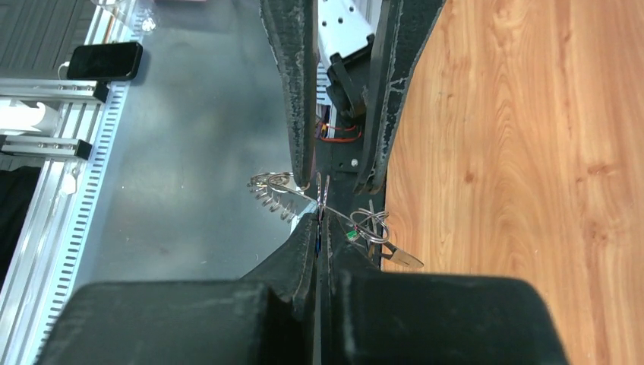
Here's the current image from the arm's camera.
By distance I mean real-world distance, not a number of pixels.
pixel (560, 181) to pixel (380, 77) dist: 18.5 inches.
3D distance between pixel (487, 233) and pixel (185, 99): 20.6 inches.
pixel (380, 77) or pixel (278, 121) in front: Pixel (380, 77).
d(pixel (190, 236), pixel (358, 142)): 11.5 inches.
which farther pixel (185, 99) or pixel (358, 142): Pixel (185, 99).
